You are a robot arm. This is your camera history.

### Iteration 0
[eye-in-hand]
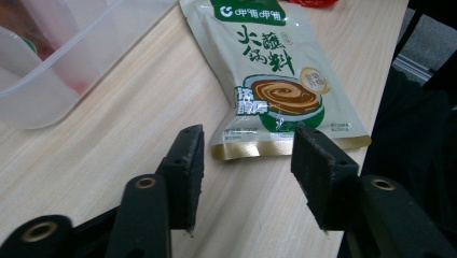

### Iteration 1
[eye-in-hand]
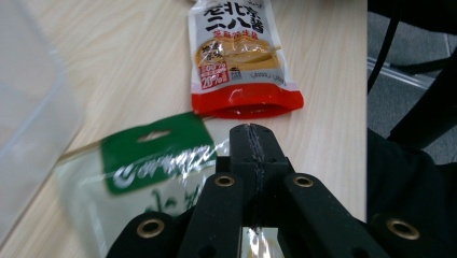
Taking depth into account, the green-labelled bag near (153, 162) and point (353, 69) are 207 millimeters apart.
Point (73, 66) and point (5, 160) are 114 millimeters apart.
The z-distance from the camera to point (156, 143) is 164 millimeters.
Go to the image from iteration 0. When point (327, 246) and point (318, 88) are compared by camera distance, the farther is point (318, 88).
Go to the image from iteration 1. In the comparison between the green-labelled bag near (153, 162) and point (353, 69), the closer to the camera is the green-labelled bag near (153, 162).
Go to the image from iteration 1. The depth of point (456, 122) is 317 millimeters.
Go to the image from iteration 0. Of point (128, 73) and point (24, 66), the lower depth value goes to point (24, 66).
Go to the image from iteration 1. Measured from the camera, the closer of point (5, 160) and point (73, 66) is point (5, 160).
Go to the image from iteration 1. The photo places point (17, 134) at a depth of 112 millimeters.
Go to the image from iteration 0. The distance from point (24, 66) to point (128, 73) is 63 millimeters.
